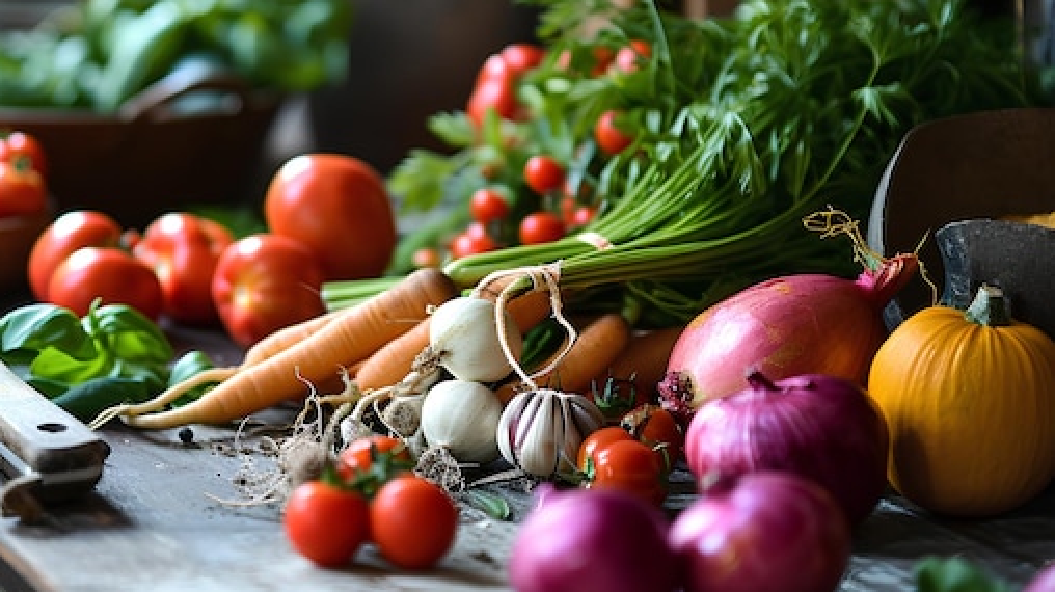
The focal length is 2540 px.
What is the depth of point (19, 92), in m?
1.570
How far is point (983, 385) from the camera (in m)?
1.027
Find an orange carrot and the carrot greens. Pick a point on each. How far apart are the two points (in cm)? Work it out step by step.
Orange carrot: pixel (302, 360), depth ≈ 115.0 cm
Carrot greens: pixel (713, 121), depth ≈ 119.0 cm
Offset across the image ≈ 21.9 cm
Depth offset = 119.0 − 115.0 = 4.0 cm
Straight-line distance = √(offset across the image² + depth offset²) = √(21.9² + 4.0²) = 22.3 cm
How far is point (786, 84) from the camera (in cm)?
118.8
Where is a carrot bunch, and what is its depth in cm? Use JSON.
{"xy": [391, 356], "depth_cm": 114.4}
